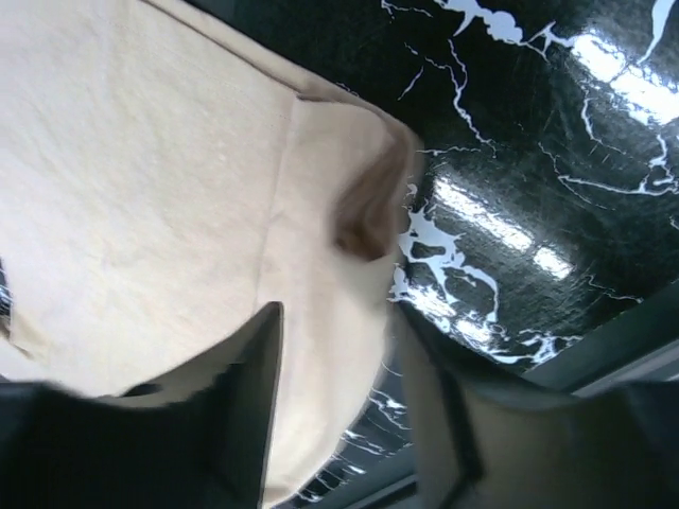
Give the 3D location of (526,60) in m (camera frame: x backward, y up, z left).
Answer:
(-0.146, 0.070, -0.065)

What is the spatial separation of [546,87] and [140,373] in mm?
409

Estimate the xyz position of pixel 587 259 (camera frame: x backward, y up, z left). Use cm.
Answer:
(-18.0, 0.0, -10.6)

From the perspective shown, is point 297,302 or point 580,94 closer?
point 580,94

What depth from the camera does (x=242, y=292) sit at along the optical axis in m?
0.273

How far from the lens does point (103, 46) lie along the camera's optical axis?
203 millimetres

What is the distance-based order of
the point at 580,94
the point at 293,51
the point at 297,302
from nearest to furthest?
1. the point at 580,94
2. the point at 293,51
3. the point at 297,302

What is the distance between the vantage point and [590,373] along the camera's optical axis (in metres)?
0.220

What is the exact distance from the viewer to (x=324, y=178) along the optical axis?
0.200 m

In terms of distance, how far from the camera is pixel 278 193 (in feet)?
0.711

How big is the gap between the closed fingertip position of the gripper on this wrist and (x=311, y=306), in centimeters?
10.8

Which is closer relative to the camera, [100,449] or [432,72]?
[100,449]

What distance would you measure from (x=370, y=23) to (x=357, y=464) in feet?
1.099

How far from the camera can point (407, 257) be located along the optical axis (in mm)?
213

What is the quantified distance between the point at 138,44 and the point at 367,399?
254 millimetres

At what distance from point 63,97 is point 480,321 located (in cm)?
26.2

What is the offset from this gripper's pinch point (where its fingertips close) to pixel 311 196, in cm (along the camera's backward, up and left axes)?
(-6.0, 5.1, 1.5)

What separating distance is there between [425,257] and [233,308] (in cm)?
14.5

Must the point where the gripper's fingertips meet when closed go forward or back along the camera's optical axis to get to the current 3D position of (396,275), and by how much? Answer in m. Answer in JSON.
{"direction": "forward", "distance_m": 0.073}

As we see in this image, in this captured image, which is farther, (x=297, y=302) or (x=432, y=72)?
(x=297, y=302)

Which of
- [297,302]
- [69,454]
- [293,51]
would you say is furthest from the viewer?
[297,302]

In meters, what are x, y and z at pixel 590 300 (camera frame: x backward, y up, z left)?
(-0.191, -0.019, -0.114)

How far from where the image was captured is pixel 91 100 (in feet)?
0.738

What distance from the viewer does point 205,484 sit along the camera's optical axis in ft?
0.223

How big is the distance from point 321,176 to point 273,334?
9.5 centimetres

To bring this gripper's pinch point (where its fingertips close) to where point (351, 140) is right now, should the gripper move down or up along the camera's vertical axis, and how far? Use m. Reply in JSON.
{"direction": "up", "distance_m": 0.071}

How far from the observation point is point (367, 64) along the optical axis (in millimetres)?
166
